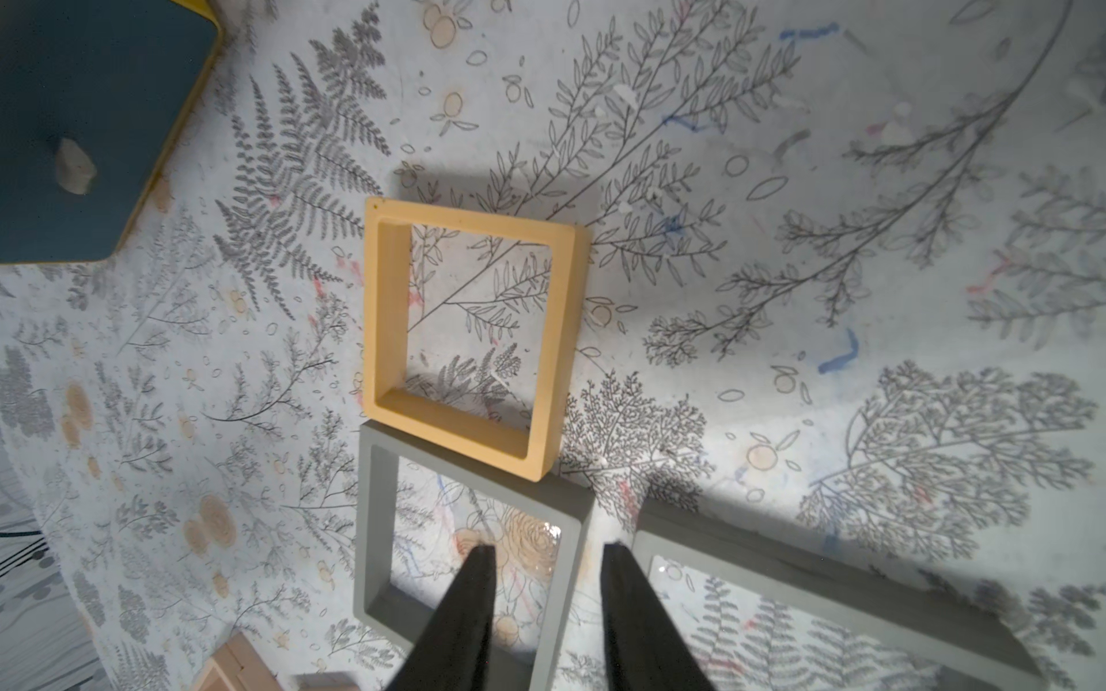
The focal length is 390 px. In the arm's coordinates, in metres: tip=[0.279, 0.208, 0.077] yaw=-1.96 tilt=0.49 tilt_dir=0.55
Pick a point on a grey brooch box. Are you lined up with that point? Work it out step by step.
Grey brooch box: pixel (555, 500)
Where the gripper would land: (615, 451)
Offset right in the image: about -0.020 m
Offset up in the image: about -0.016 m
Image right, in the arm's axes = (cos(yaw), sin(yaw)) = (cos(-1.96), sin(-1.96)) = (-0.379, -0.925)
Image up, in the arm's axes = (-sin(yaw), cos(yaw)) = (0.925, -0.379)
Move = offset right * image right + offset up * image up = -0.020 * (-0.379, -0.925) + (-0.016) * (0.925, -0.379) = (-0.007, 0.025) m
Goal = tip + move = (0.279, 0.208) + (-0.007, 0.025) = (0.272, 0.233) m
Length of the move = sqrt((-0.007)^2 + 0.025^2) = 0.026 m
Lined up (within 0.02 m)? 0.026 >= 0.02, so no
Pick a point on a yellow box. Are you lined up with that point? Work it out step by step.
Yellow box: pixel (524, 454)
Where the gripper would land: (615, 451)
Offset right in the image: about -0.032 m
Offset up in the image: about 0.001 m
Image right, in the arm's axes = (cos(yaw), sin(yaw)) = (cos(-1.96), sin(-1.96)) = (-0.379, -0.925)
Image up, in the arm's axes = (-sin(yaw), cos(yaw)) = (0.925, -0.379)
Move = offset right * image right + offset up * image up = -0.032 * (-0.379, -0.925) + 0.001 * (0.925, -0.379) = (0.013, 0.029) m
Goal = tip + move = (0.279, 0.208) + (0.013, 0.029) = (0.292, 0.237) m
Length of the move = sqrt(0.013^2 + 0.029^2) = 0.032 m
Lined up (within 0.02 m)? 0.032 >= 0.02, so no
